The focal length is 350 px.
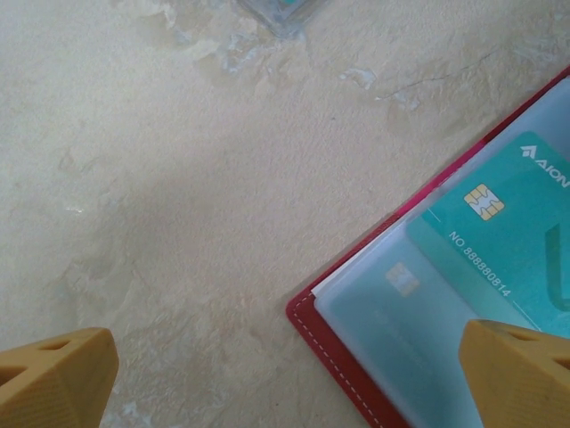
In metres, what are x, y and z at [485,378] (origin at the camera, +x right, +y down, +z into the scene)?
(0.050, 0.041, 0.084)

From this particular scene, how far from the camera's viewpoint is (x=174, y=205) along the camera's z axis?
15.4 cm

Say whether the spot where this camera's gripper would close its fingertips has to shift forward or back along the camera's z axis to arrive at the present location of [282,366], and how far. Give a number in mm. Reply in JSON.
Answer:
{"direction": "forward", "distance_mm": 39}

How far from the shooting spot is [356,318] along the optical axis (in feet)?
0.411

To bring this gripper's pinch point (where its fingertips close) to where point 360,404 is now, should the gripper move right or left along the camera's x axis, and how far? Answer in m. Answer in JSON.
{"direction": "right", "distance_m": 0.028}

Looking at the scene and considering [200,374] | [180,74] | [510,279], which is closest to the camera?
[510,279]

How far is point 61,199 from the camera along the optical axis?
0.165 metres

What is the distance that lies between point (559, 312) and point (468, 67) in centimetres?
9.9

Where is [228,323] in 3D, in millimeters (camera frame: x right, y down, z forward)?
(-21, 45, 140)

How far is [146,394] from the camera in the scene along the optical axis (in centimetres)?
13.9

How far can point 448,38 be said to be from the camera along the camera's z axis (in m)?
0.148

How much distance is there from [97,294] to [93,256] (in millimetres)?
17

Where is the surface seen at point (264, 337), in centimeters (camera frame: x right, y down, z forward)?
(-0.6, 4.9, 13.6)

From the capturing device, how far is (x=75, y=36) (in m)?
0.185

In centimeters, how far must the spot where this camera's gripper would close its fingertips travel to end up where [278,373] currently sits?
4.8

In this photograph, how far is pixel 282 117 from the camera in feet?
0.505

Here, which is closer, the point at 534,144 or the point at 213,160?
the point at 534,144

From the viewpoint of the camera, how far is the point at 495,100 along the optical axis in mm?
139

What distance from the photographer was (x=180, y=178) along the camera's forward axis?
0.157 meters

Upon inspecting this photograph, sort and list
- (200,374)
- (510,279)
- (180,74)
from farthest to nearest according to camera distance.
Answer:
(180,74), (200,374), (510,279)

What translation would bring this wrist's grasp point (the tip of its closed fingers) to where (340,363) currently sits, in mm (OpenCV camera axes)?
(21, 22, 34)

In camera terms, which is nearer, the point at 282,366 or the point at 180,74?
the point at 282,366

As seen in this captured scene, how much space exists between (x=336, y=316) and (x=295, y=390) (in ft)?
0.109

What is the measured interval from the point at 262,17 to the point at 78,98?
10.1 cm

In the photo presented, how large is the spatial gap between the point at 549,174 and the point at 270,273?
10.5cm

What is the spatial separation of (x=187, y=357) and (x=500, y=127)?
0.155m
